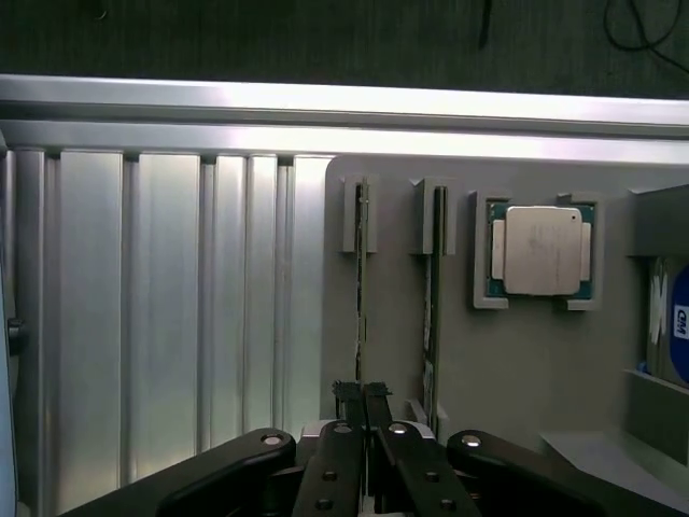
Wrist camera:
- Check whether the square silver processor measures more than 6 centimetres from side to side. Answer in JSON.
- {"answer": false}
- From this vantage point, how far off is the blue label? In cm, please. Answer in JSON.
- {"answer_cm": 19.7}
- Tell me the distance from the viewpoint to the square silver processor. In cm, please. Answer in JSON.
- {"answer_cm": 20.4}
